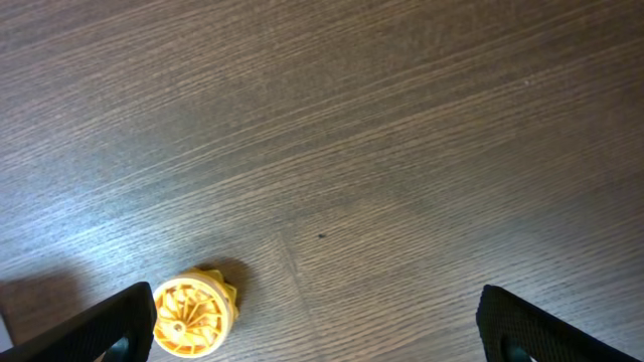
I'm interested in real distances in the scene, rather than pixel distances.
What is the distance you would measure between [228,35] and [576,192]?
0.249 meters

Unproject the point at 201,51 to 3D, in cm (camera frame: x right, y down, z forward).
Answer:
(-7.8, -8.5, 21.6)

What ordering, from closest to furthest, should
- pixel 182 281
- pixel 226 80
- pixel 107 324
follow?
pixel 107 324 < pixel 182 281 < pixel 226 80

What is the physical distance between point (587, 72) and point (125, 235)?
32.3 cm

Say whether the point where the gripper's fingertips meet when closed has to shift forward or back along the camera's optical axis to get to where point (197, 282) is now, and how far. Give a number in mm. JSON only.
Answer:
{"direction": "forward", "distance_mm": 101}

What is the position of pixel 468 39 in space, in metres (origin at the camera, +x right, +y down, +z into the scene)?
(0.097, -0.091, 0.210)

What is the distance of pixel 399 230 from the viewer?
0.704 ft

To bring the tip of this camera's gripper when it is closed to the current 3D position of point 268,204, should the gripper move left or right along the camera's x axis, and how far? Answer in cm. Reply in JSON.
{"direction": "left", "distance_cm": 3.4}

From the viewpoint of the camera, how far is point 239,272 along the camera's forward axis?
0.219 meters

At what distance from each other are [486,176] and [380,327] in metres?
0.121

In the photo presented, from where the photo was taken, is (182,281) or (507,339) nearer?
(507,339)

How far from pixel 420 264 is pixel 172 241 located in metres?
0.167

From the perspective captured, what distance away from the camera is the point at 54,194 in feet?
0.730

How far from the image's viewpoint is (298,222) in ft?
0.712

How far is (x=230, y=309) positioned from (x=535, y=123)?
0.749 feet

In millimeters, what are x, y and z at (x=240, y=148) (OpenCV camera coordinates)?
(-52, -21, 217)

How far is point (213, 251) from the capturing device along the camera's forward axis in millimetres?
220

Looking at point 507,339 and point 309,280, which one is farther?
point 309,280

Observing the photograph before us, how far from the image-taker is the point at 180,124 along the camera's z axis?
218mm

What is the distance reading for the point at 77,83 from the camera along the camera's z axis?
0.721ft

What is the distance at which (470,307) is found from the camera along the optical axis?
21.4 centimetres

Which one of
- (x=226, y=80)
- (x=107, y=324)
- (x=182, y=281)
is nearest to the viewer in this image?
(x=107, y=324)

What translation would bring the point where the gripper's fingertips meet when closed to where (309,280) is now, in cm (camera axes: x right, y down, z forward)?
(-0.6, 3.2, 12.3)

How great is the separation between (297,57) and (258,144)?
6.2 centimetres

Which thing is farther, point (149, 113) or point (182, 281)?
point (149, 113)

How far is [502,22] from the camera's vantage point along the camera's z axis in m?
0.208

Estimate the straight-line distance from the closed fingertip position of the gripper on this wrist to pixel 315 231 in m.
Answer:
0.122
